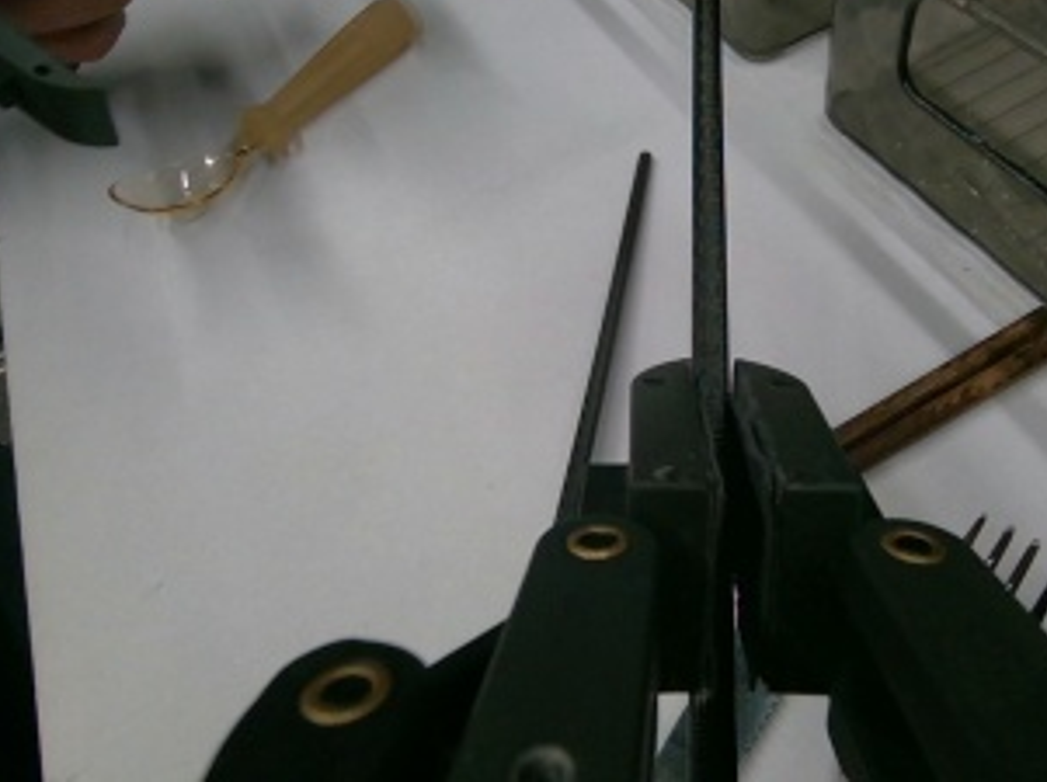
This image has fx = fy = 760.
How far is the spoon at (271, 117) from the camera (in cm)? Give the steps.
True size ≈ 12.3 cm
Opposite edges: (138, 211), (414, 17)
Size in the image = √((414 − 138)² + (211 − 17)²) = 337 px
Depth = focal length × true size / size in the image = 760 × 12.3 / 337 = 27.7 cm
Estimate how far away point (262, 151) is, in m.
0.274
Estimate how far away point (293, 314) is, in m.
0.235
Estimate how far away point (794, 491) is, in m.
0.072
